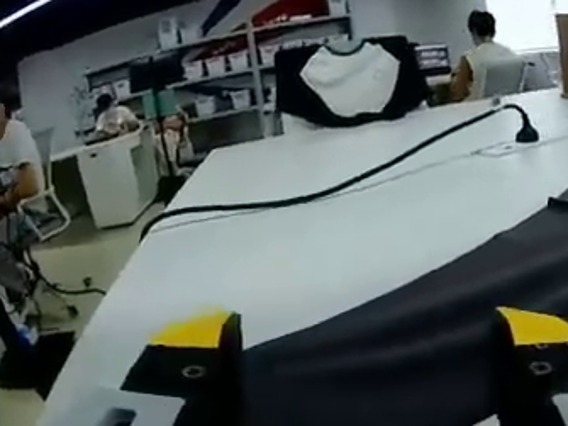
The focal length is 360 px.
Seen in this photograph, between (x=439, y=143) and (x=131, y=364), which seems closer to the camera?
(x=131, y=364)

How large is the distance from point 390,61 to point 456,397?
3.553ft

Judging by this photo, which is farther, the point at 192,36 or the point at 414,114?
the point at 192,36

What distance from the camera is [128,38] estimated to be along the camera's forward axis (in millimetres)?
4682

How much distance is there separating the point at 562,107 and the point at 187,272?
84.5 centimetres

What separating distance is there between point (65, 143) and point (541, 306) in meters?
6.30

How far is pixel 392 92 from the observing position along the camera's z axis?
3.266ft

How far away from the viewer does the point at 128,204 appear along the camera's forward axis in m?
3.00

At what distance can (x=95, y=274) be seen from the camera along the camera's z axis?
7.201ft

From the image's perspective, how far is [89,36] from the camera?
4654 mm

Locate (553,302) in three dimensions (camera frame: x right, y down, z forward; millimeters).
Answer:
(136, 54, 144)

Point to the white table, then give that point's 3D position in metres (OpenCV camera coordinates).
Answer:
(322,246), at (0.031, 0.028, 0.289)

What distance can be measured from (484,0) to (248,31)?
3.21 meters

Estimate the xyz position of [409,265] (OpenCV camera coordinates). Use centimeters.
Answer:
(8.3, 3.7, 22.8)

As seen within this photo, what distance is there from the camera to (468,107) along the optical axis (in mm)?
864

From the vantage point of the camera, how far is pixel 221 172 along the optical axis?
0.67m

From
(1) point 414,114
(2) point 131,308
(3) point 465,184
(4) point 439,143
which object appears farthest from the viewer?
(1) point 414,114

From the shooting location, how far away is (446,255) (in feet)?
0.74
